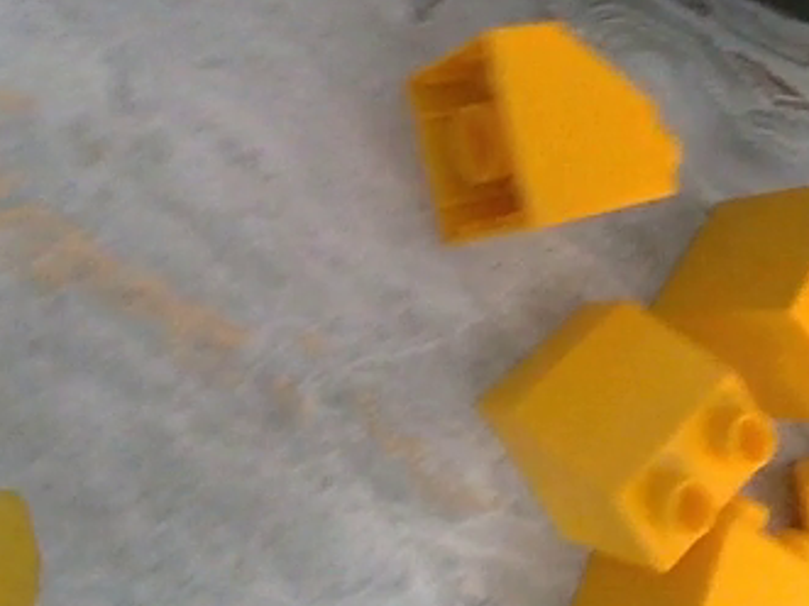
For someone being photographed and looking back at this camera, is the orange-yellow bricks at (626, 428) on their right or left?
left
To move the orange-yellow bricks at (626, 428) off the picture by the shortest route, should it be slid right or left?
right
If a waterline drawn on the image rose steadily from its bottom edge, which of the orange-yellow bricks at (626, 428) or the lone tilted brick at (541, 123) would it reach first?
the orange-yellow bricks
